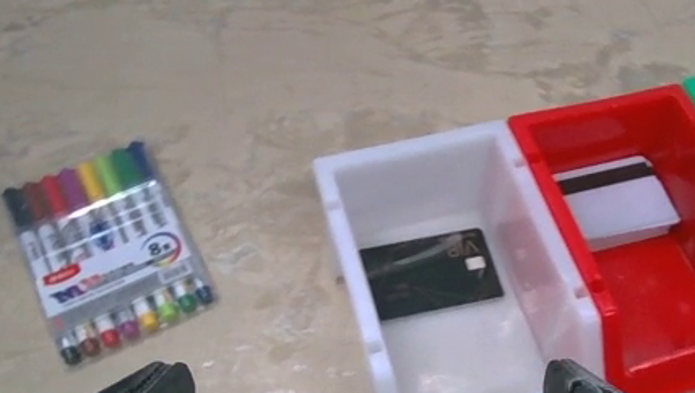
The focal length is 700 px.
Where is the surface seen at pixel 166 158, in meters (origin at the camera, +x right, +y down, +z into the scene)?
(-0.129, -0.026, 0.519)

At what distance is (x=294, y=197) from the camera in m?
0.493

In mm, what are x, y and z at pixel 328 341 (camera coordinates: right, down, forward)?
(-11, 90, 428)

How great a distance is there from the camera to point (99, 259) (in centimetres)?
45.5

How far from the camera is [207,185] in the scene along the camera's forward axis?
0.502 meters

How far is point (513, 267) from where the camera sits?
428 millimetres

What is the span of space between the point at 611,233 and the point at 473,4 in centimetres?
25.7

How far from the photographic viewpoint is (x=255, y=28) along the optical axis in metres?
0.597

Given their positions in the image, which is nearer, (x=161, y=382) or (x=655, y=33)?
(x=161, y=382)

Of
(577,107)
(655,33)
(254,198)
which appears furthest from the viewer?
(655,33)

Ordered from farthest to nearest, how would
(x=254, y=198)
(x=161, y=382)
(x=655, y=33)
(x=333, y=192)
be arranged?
1. (x=655, y=33)
2. (x=254, y=198)
3. (x=333, y=192)
4. (x=161, y=382)

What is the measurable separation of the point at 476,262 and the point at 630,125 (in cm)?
13.4

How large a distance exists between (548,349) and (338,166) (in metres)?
0.163

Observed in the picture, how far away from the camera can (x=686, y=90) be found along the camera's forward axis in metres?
0.435

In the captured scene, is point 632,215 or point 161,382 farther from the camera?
point 632,215

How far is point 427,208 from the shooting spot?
45.3cm

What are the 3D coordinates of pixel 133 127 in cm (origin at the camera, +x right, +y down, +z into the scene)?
(-15.7, -5.0, 53.8)

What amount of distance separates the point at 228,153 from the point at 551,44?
276 mm

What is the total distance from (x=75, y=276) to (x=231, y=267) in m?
0.096

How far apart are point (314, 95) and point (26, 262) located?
0.768ft

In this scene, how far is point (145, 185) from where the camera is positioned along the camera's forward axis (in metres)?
0.491

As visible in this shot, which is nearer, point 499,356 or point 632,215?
point 499,356

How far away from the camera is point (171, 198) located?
0.497 m
